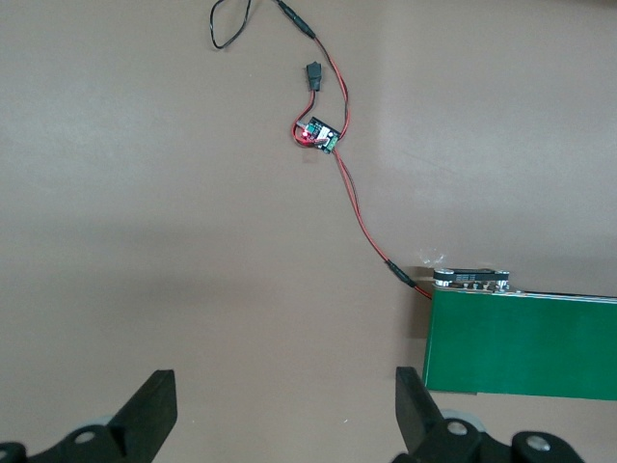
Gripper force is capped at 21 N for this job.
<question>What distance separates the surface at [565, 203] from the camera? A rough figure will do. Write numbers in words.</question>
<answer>fifty-eight centimetres</answer>
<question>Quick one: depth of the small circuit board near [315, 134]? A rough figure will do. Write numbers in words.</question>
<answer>fifty-five centimetres</answer>
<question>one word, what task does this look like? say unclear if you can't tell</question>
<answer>Unclear</answer>
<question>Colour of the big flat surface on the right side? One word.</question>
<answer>Green</answer>
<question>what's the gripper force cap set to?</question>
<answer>The gripper force cap is 21 N.</answer>
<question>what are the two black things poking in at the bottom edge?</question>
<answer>They're the gripper's fingers.</answer>
